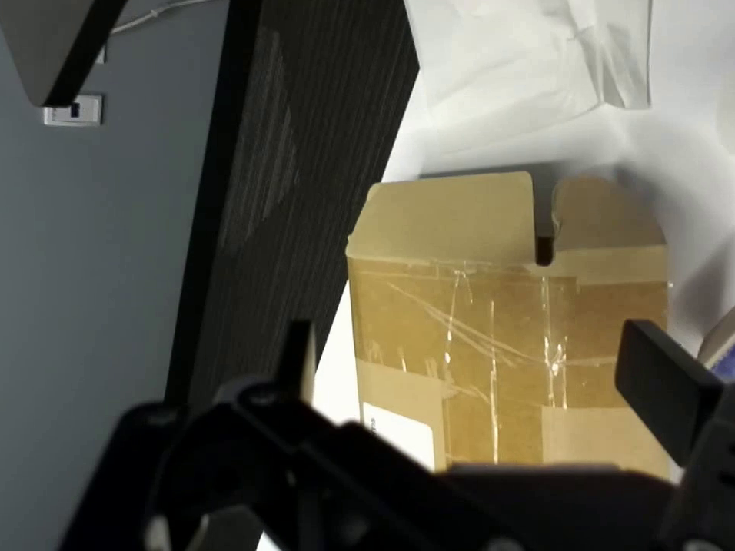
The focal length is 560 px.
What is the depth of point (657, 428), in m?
0.139
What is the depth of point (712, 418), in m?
0.101
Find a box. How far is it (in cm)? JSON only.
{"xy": [508, 329], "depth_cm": 21.4}
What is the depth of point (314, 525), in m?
0.099
